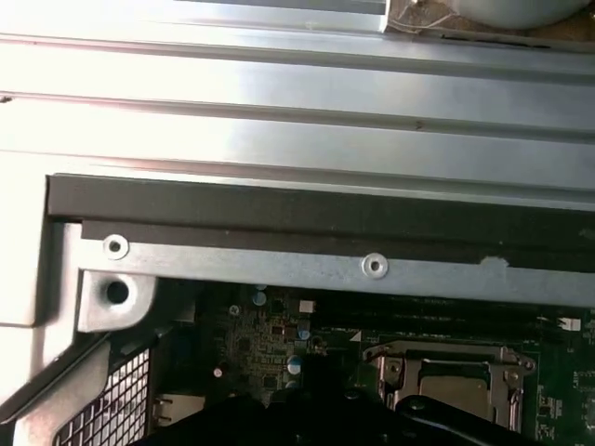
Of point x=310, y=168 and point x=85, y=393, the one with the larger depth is point x=310, y=168.
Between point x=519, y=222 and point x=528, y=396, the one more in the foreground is point x=519, y=222.
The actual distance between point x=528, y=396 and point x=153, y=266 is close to 239 mm.
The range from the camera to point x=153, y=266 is 71 mm.
